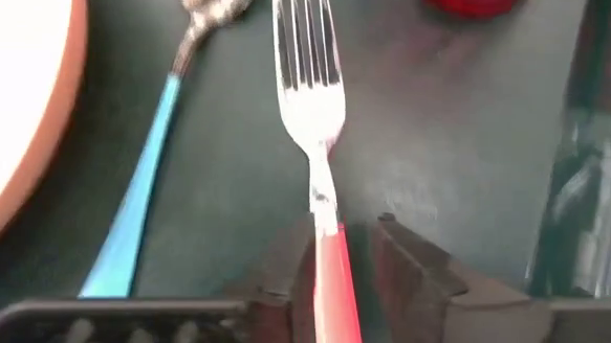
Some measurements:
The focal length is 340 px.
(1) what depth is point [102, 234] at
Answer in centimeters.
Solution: 14.3
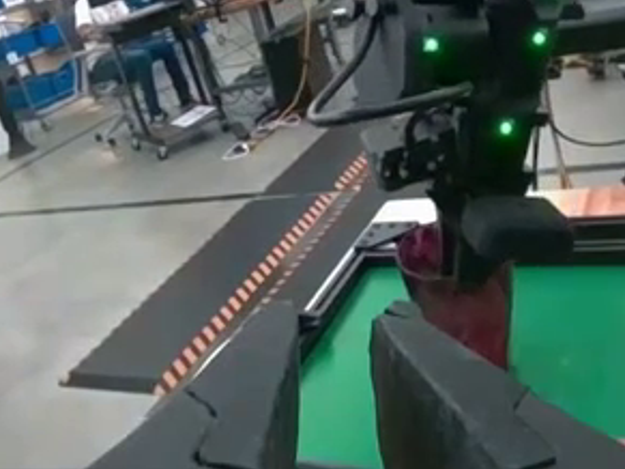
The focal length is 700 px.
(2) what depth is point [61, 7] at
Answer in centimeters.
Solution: 532.7
